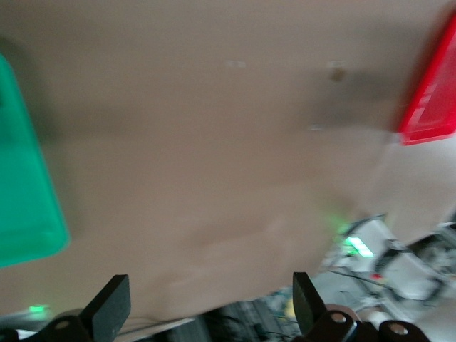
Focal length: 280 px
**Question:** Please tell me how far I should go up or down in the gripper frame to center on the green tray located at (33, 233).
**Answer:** 0.060 metres down.

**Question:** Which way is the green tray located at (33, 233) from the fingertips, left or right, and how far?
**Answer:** 0.313 metres left.

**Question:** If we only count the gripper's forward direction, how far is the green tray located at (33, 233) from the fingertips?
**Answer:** 0.280 metres.

